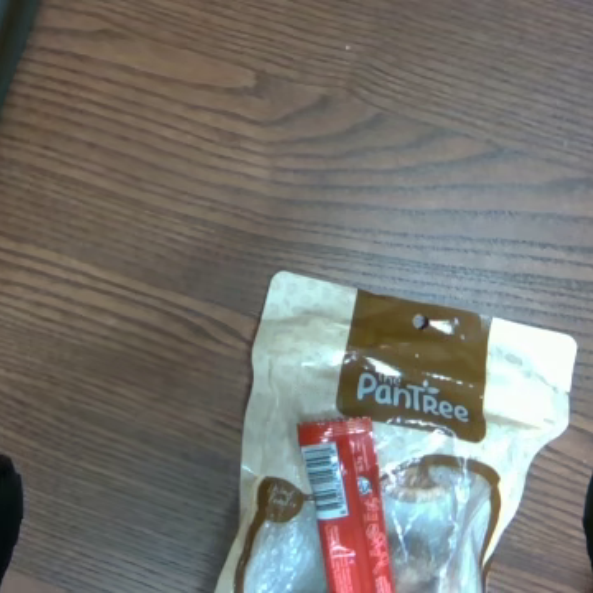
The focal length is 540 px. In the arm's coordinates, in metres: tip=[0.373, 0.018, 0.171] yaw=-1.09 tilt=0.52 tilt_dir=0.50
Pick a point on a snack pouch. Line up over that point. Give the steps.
Snack pouch: at (455, 376)
Where the gripper would land: (295, 391)
Offset right in the image ~ 0.077 m
Offset up in the image ~ 0.007 m
Image right, in the arm's axes = (cos(yaw), sin(yaw)) = (cos(-1.09), sin(-1.09)) = (0.462, -0.887)
Image up, in the arm's axes = (-sin(yaw), cos(yaw)) = (0.887, 0.462)
Move = offset right * image right + offset up * image up = 0.077 * (0.462, -0.887) + 0.007 * (0.887, 0.462) = (0.042, -0.065) m
Goal = tip + move = (0.373, 0.018) + (0.042, -0.065) = (0.415, -0.047) m
Length of the move = sqrt(0.042**2 + (-0.065)**2) = 0.077 m
Lined up before moving (within 0.02 m)? 0.077 >= 0.02, so no
